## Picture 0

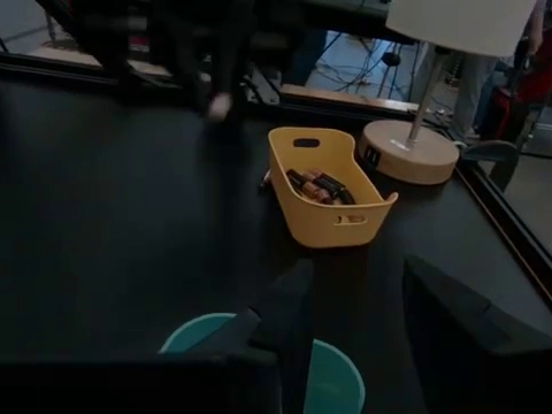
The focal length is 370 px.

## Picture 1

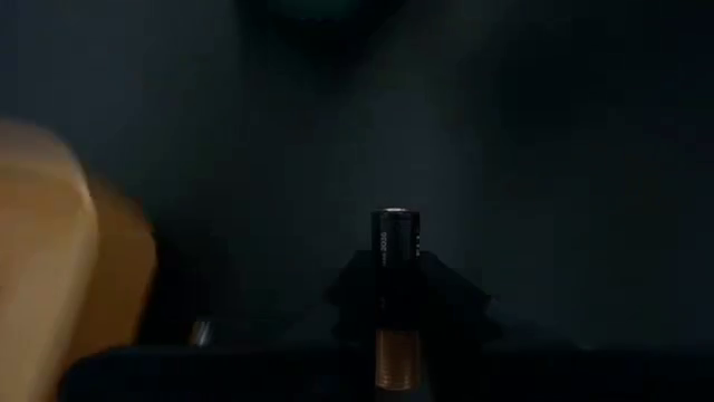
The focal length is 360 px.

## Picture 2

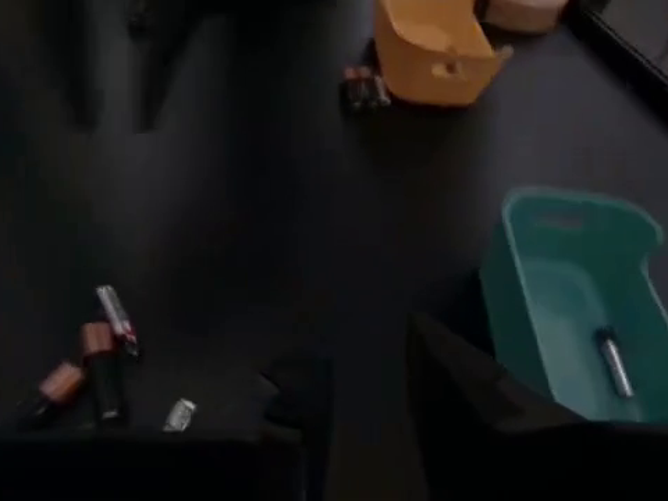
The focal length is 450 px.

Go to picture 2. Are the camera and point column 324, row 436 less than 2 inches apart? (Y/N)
N
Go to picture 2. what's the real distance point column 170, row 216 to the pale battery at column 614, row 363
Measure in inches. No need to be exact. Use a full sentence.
The distance separating point column 170, row 216 and the pale battery at column 614, row 363 is roughly 11 inches.
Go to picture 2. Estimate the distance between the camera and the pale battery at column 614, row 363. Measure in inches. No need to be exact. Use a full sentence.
The pale battery at column 614, row 363 appears at a camera distance of 11 inches.
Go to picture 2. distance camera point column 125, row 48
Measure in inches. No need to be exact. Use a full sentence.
Seen from the camera, point column 125, row 48 lies at a depth of 15 inches.
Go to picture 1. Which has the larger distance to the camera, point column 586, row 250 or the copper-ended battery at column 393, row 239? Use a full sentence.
Between point column 586, row 250 and the copper-ended battery at column 393, row 239, the one lying at greater depth is point column 586, row 250.
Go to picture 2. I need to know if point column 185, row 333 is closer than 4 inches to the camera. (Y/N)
N
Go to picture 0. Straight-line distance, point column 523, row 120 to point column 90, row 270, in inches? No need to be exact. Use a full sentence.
Point column 523, row 120 and point column 90, row 270 are 127 inches apart.
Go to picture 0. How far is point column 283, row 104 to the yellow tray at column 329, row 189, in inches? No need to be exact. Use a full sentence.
The Euclidean distance from point column 283, row 104 to the yellow tray at column 329, row 189 measures 10 inches.
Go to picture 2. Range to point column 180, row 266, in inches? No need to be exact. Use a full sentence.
From the look of it, point column 180, row 266 is 11 inches from the camera.
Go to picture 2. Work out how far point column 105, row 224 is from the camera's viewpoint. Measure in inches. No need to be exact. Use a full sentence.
The picture puts point column 105, row 224 at a depth of 11 inches.
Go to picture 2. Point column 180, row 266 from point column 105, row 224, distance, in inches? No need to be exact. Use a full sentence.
The direct distance between point column 180, row 266 and point column 105, row 224 works out to 2 inches.
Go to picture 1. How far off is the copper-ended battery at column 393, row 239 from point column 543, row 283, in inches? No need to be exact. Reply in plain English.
Straight-line distance, point column 543, row 283 to the copper-ended battery at column 393, row 239: 4 inches.
